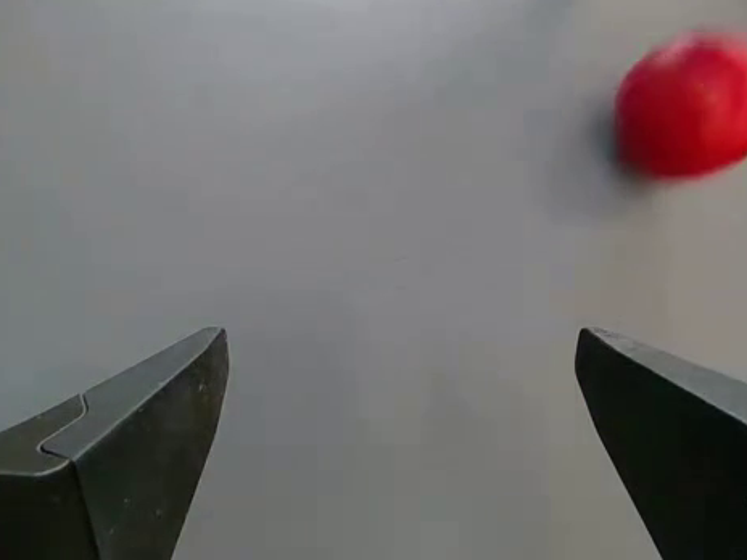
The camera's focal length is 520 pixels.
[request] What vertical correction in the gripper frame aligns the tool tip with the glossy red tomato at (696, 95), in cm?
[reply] up 4.8 cm
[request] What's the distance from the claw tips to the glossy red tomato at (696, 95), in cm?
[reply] about 21.4 cm
